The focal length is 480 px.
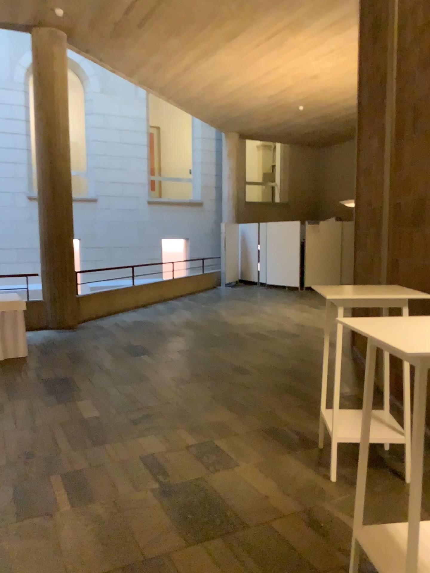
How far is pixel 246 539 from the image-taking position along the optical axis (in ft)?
7.80

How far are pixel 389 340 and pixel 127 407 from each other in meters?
3.05

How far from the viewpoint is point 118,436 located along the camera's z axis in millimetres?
3566

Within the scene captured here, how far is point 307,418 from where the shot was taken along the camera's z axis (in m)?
3.89

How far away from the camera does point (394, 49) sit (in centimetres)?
385

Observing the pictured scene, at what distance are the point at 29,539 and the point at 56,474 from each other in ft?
2.12

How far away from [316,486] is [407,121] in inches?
120

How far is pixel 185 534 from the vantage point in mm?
2418

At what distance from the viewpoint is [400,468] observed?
9.90 feet

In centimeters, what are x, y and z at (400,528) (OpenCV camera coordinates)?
(75, 100, 191)

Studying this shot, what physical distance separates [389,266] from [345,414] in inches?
84.5

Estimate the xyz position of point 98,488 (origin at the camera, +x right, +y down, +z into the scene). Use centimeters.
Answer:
(-69, 125, 285)

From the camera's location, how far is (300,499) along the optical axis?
2719mm

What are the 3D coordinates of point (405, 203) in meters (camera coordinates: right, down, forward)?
(1.70, -0.68, 4.22)

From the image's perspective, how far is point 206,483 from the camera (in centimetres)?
289

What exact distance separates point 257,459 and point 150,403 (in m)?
1.39

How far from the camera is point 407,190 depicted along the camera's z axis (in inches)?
165

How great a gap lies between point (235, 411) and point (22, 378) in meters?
2.39
